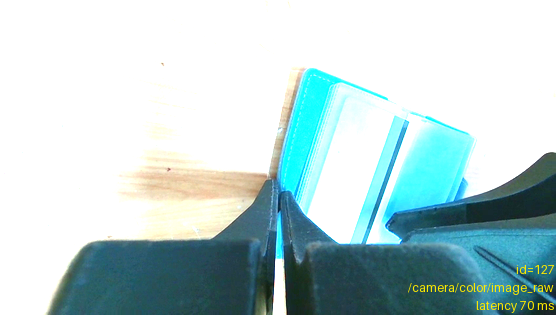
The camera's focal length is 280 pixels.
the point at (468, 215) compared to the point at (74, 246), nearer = point at (74, 246)
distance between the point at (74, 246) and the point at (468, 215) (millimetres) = 210
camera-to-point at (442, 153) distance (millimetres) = 192
